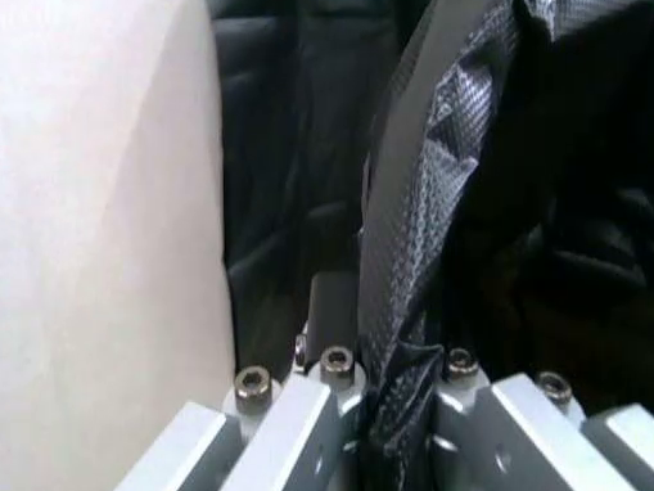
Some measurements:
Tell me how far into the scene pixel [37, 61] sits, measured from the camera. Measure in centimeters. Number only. 28.0
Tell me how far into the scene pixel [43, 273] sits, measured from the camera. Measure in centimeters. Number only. 32.2
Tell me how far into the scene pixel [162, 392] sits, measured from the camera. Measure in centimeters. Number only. 38.6
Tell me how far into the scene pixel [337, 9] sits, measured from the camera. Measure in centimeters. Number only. 33.6
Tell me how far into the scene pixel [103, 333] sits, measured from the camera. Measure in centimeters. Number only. 35.2
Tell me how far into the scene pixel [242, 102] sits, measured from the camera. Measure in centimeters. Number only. 28.9
